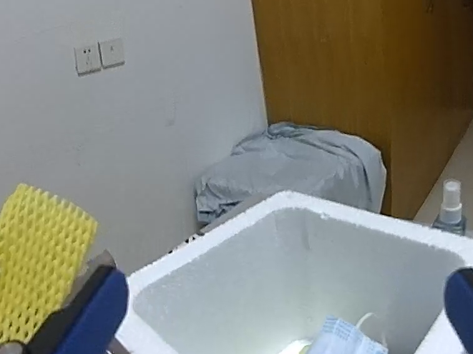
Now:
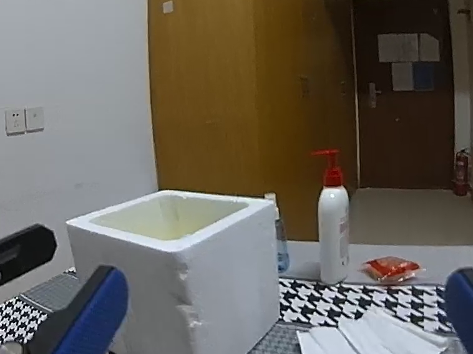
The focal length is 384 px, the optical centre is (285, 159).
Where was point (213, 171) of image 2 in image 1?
[329, 96]
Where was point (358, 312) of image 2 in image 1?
out of view
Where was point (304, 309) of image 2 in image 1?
out of view
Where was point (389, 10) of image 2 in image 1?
out of view
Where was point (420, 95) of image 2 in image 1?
out of view
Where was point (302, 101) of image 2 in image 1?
[427, 16]
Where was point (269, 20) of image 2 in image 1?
out of view
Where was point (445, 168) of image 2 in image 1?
out of view
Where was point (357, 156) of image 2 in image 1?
out of view
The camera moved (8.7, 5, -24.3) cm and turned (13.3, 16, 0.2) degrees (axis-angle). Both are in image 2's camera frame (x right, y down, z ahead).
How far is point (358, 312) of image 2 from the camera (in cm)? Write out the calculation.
Match in image 1: out of view, so can't triangulate
Depth ≈ 46.9 cm
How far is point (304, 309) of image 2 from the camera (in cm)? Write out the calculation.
Match in image 1: out of view, so can't triangulate
Depth ≈ 48.9 cm
